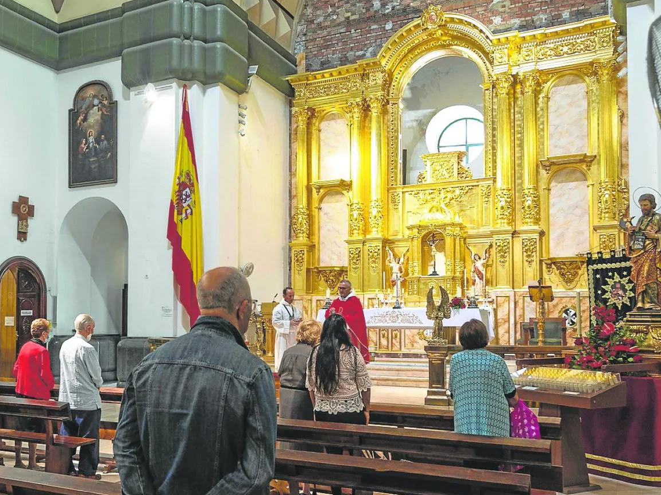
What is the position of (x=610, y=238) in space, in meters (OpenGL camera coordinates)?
(5.23, 0.16, -13.18)

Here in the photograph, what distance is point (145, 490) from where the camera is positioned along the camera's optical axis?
2347mm

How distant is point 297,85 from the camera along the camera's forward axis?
653 inches

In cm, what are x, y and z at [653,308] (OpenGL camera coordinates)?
(385, -73, -840)

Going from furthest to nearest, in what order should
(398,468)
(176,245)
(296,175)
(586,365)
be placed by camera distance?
1. (296,175)
2. (176,245)
3. (586,365)
4. (398,468)

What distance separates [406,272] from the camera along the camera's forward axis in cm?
1516

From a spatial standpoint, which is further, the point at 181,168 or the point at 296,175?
the point at 296,175

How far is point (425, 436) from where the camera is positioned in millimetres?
4683

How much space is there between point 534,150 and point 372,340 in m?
5.17

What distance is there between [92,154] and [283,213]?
4446 mm

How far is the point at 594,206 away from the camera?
13729 mm

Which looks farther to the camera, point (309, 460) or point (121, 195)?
point (121, 195)

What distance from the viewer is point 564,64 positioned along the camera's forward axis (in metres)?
14.0

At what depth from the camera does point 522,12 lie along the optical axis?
14683 mm

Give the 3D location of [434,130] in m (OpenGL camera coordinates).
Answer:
(2.76, 3.11, -18.71)

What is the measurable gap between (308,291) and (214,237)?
134 inches

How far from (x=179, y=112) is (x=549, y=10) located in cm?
778

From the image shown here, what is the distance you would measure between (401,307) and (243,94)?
18.0 feet

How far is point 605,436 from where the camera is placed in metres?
6.65

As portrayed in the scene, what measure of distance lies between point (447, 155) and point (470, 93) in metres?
3.87

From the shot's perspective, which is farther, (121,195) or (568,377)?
(121,195)

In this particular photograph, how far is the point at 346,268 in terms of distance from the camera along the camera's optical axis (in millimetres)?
15852

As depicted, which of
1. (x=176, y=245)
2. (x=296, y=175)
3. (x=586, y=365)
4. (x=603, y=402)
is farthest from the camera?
(x=296, y=175)
